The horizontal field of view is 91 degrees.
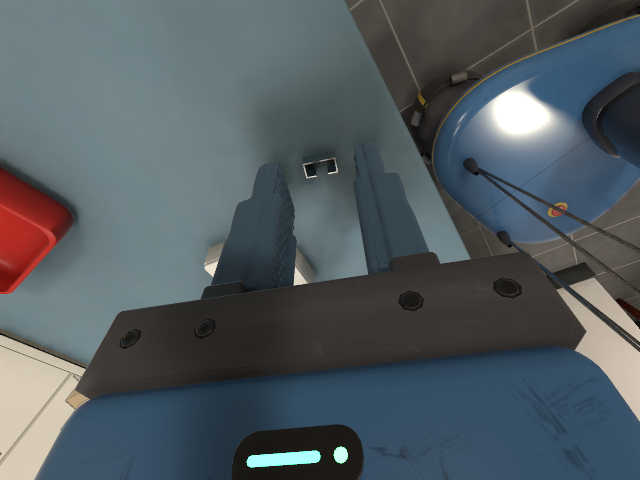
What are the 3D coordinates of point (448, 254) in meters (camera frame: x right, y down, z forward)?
(0.084, 0.009, 0.205)

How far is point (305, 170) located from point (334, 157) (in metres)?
0.016

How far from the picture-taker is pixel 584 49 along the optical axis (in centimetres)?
59.5

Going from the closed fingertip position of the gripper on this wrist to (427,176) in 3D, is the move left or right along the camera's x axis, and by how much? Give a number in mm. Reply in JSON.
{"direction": "right", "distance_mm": 56}

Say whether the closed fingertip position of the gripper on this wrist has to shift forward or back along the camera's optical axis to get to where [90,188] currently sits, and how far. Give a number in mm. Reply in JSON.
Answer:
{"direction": "forward", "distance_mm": 19}

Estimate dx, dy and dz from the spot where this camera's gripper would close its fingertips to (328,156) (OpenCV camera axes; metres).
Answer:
(0.003, -0.012, 0.003)

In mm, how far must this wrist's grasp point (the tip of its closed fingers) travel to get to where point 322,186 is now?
19

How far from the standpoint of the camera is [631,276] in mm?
1431

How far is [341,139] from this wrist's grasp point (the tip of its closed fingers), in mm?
22

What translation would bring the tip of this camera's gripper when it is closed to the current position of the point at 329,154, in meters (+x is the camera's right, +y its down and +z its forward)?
(0.004, -0.013, 0.004)

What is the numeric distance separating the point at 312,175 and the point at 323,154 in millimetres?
12

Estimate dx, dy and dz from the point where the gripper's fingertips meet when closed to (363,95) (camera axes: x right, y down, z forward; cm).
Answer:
(1.8, -3.5, -1.1)

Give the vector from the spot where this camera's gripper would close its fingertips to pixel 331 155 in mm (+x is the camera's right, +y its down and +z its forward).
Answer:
(5, -12, 3)

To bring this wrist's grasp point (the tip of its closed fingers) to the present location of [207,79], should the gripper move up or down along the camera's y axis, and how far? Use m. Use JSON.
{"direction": "up", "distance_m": 0.040}

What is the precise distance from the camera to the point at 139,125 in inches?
5.79

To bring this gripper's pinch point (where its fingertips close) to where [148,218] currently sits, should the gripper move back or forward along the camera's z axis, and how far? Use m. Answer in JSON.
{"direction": "forward", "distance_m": 0.032}

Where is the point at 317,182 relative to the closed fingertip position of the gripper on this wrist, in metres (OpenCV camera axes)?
(-0.002, -0.002, 0.018)

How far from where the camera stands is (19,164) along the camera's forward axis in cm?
16.0

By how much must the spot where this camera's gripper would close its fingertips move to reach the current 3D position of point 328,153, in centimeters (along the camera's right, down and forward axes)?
(0.3, -1.4, 0.5)
